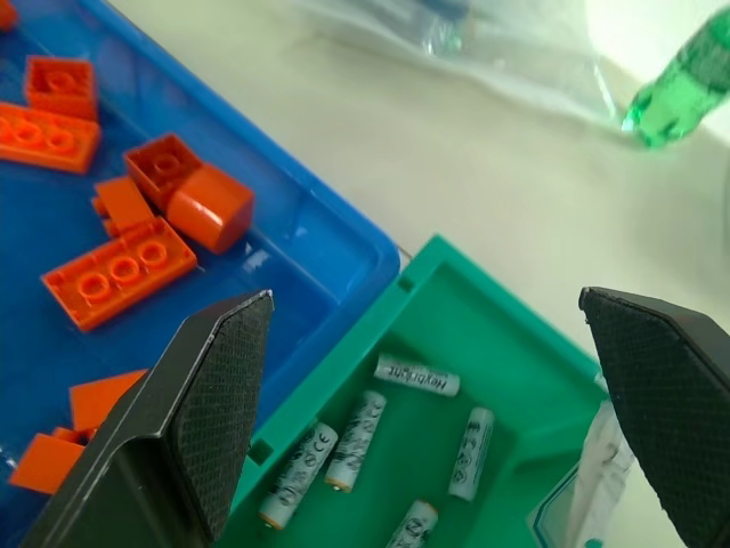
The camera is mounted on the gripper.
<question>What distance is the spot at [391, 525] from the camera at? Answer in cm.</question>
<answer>I'd estimate 20.4 cm.</answer>
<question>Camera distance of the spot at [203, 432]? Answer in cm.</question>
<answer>The depth is 6.5 cm.</answer>
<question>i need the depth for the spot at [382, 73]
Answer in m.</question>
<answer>I'd say 0.360 m.</answer>
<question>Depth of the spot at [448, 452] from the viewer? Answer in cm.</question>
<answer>Estimated at 22.4 cm.</answer>
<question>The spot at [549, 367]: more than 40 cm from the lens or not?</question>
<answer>no</answer>
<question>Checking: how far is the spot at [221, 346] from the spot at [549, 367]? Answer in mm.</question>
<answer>approx 165 mm</answer>
